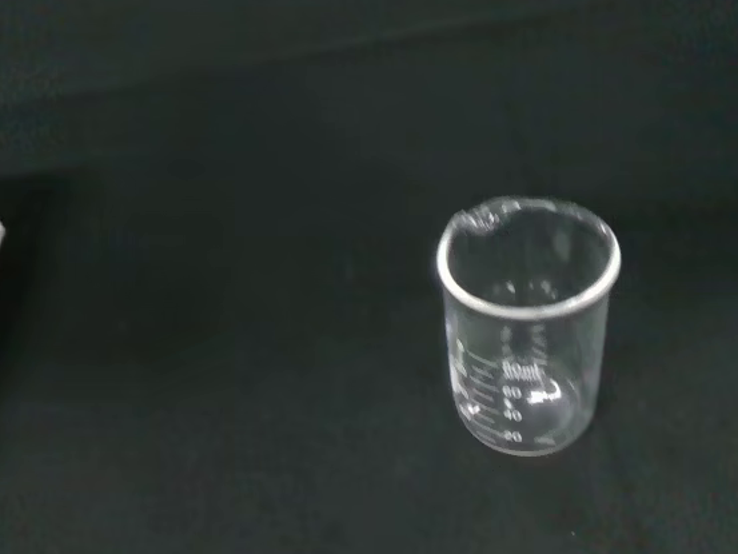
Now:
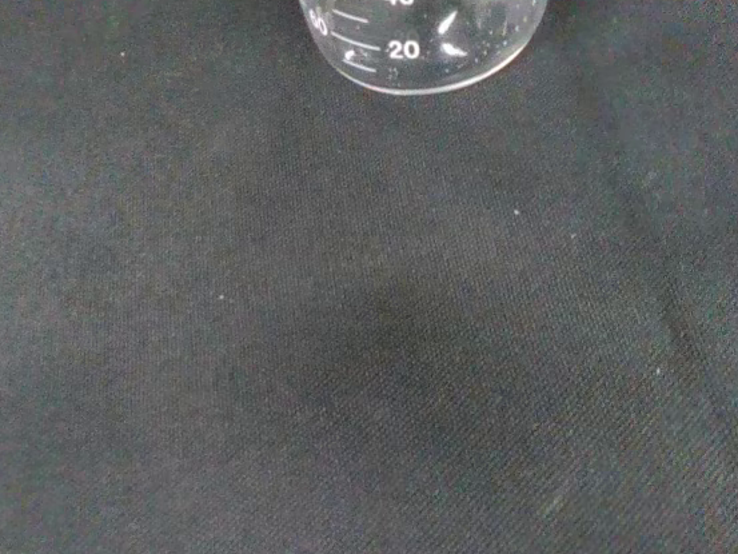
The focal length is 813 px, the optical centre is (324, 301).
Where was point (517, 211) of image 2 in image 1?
[574, 532]
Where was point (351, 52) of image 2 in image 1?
[484, 426]
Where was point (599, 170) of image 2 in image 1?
[621, 514]
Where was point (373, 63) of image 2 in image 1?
[495, 434]
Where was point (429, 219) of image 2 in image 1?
[524, 529]
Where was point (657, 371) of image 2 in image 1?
out of view
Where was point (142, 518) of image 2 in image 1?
out of view
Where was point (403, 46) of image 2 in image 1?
[514, 429]
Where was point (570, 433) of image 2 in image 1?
out of view
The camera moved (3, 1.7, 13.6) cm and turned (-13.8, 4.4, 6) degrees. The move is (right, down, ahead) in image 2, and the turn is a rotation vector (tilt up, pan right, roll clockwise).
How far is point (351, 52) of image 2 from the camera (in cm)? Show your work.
Match in image 1: (484, 426)
Lens distortion: small
Without the rotation = (484, 426) rotated by (13.8, -4.4, -6) degrees = (421, 215)
Parallax in y = 215 - 52 = 163 px
Pixels from centre = 215 - 301 = -86 px
Depth = (focal length · move down - pixels from centre · move ahead) / parallax = (813 · 1.7 - (-86) · 13.6) / 163 = (1382.1 - (-1169.6)) / 163 = 2551.7 / 163 = 15.7 cm
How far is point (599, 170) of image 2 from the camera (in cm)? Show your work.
Match in image 1: (621, 514)
Lens distortion: small
Without the rotation = (621, 514) rotated by (13.8, -4.4, -6) degrees = (554, 284)
Parallax in y = 284 - 170 = 114 px
Pixels from centre = 284 - 301 = -17 px
Depth = (focal length · move down - pixels from centre · move ahead) / parallax = (813 · 1.7 - (-17) · 13.6) / 114 = (1382.1 - (-231.2)) / 114 = 1613.3 / 114 = 14.2 cm
